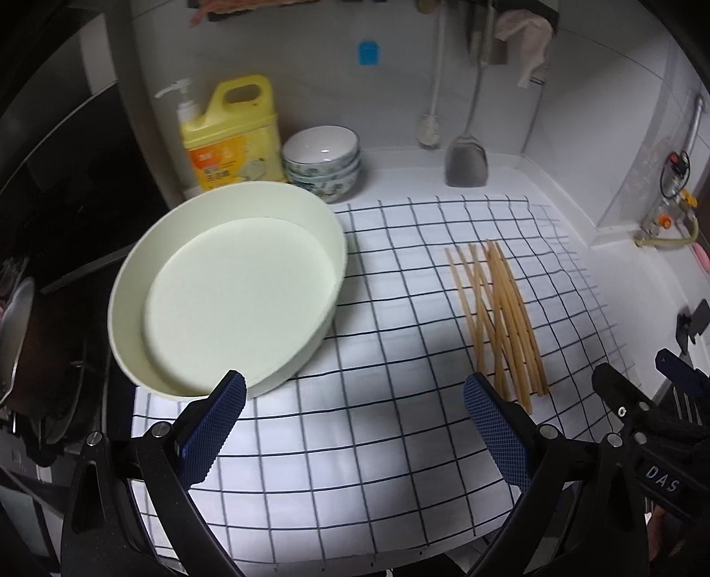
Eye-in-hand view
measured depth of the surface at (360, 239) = 0.376m
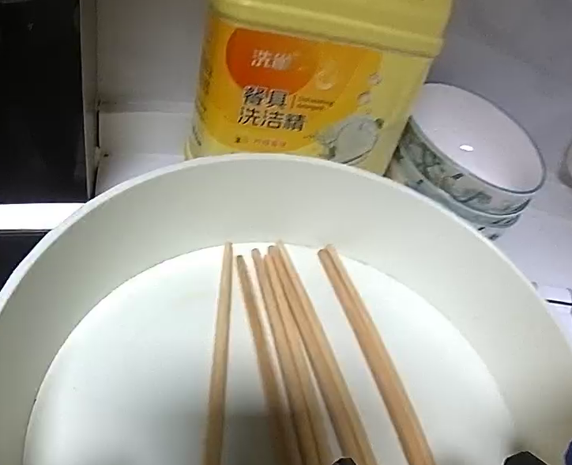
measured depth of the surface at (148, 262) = 0.249m
